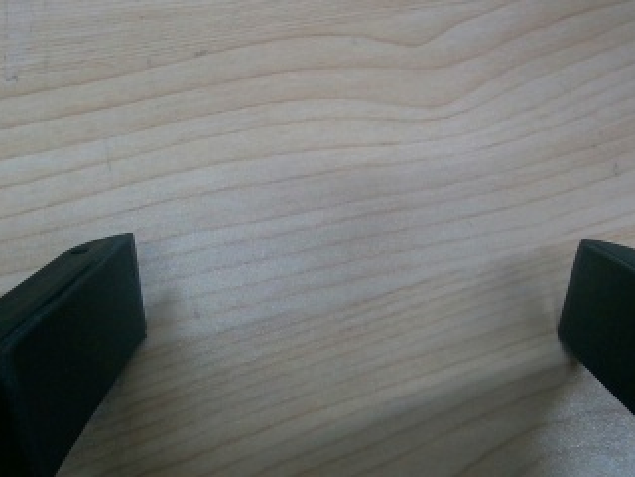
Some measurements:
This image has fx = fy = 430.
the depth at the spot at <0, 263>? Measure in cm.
10.1 cm.

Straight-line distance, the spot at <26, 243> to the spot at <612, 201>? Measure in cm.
14.8 cm.

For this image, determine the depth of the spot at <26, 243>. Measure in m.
0.103 m.

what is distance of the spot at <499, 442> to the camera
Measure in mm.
87 mm.

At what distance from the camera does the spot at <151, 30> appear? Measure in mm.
135 mm.

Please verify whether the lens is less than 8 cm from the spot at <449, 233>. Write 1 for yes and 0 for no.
0

